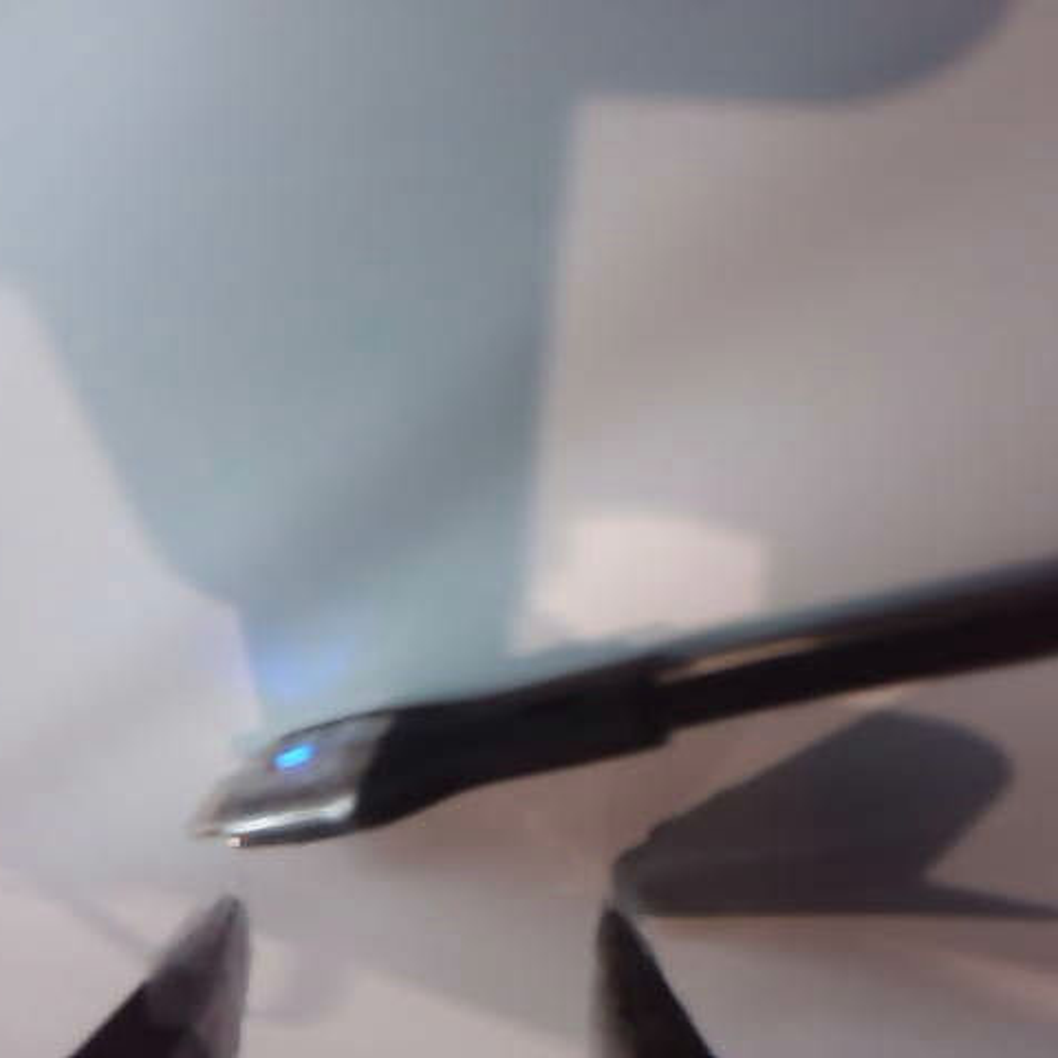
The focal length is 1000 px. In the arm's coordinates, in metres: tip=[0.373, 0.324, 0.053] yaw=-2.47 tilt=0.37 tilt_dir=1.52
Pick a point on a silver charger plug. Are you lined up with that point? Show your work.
Silver charger plug: at (294, 785)
Where the gripper would land: (450, 813)
Offset right in the image ≈ -0.013 m
Offset up in the image ≈ 0.008 m
Image right, in the arm's axes = (cos(yaw), sin(yaw)) = (cos(-2.47), sin(-2.47)) = (-0.783, -0.622)
Image up, in the arm's axes = (-sin(yaw), cos(yaw)) = (0.622, -0.783)
Move = offset right × image right + offset up × image up = -0.013 × (-0.783, -0.622) + 0.008 × (0.622, -0.783) = (0.015, 0.002) m
Target = tip + move = (0.373, 0.324) + (0.015, 0.002) = (0.388, 0.326) m
Length of the move = √(0.015² + 0.002²) = 0.015 m
Lined up (within 0.02 m)? 0.015 < 0.02, so yes
